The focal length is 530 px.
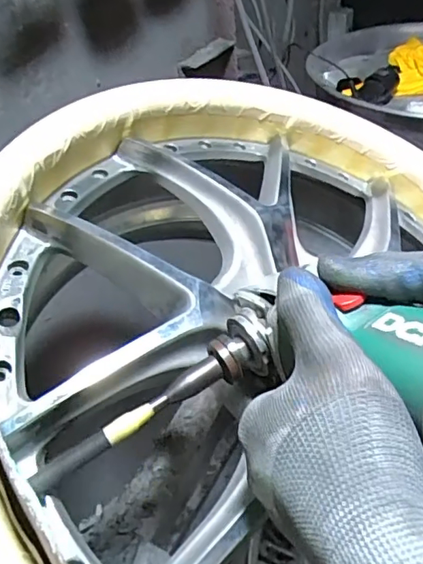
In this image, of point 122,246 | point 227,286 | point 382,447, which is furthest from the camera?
point 227,286

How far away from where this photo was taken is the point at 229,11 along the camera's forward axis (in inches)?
30.61

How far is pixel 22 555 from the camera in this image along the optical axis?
0.25m

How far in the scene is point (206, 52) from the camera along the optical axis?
76.0 cm

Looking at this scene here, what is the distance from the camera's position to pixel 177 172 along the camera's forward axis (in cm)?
44.2

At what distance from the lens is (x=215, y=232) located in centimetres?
44.1

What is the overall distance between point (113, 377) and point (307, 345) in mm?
132

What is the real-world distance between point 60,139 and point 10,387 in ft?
0.62

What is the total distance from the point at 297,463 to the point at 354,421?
0.095 feet

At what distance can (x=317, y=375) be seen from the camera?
22.7 centimetres

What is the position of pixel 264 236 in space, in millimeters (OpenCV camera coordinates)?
(43, -37, 426)

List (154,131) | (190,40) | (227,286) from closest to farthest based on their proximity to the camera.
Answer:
(227,286)
(154,131)
(190,40)

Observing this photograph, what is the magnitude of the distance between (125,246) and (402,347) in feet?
0.66

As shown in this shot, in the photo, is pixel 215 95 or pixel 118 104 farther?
pixel 215 95

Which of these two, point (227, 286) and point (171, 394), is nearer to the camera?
point (171, 394)

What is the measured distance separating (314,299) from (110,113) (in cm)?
27.0

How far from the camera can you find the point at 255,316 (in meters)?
0.33

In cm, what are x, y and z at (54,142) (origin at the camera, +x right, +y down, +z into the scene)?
(-11.9, -10.6, 39.8)

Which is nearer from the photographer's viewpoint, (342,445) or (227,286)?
(342,445)

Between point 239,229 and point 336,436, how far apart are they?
0.25 m

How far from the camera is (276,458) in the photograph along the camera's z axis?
9.04 inches

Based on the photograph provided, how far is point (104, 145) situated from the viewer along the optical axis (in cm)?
45.0

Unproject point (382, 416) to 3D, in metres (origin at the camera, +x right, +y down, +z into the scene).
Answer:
(0.067, 0.052, 0.209)
